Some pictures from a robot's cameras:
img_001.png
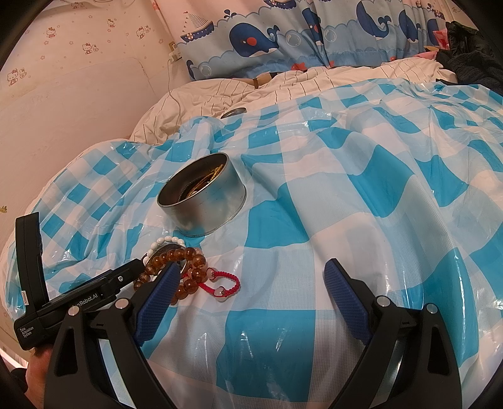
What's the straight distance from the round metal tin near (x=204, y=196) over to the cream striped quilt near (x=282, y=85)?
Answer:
73.5 cm.
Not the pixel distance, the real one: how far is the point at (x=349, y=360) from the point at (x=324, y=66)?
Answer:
105.6 cm.
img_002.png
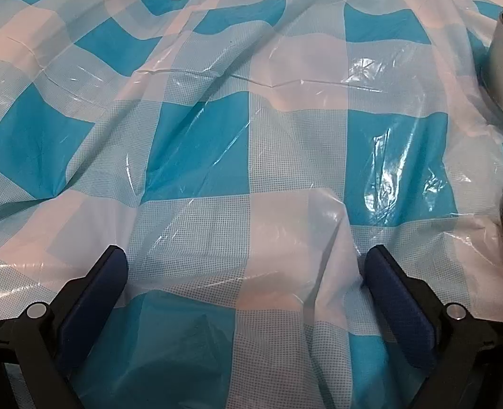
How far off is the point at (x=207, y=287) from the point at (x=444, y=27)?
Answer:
18.3 cm.
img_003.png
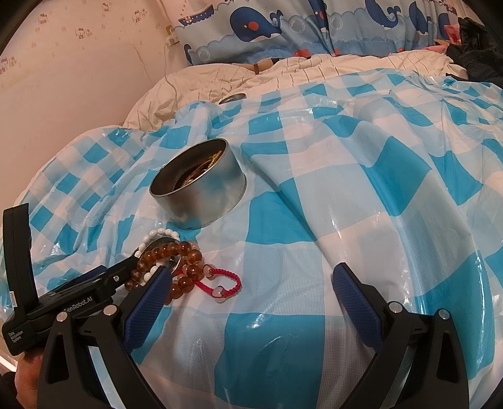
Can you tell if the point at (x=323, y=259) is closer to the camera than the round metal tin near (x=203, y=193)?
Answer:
Yes.
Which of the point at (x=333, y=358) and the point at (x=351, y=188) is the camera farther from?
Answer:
The point at (x=351, y=188).
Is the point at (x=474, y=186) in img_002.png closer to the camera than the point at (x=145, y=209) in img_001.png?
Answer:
Yes.
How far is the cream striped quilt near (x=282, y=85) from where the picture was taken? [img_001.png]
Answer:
67.9 cm.
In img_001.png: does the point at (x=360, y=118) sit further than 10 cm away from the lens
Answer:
Yes.
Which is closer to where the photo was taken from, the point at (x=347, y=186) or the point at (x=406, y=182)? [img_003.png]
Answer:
The point at (x=406, y=182).
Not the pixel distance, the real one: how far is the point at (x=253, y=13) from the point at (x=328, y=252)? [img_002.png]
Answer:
10.9 cm.
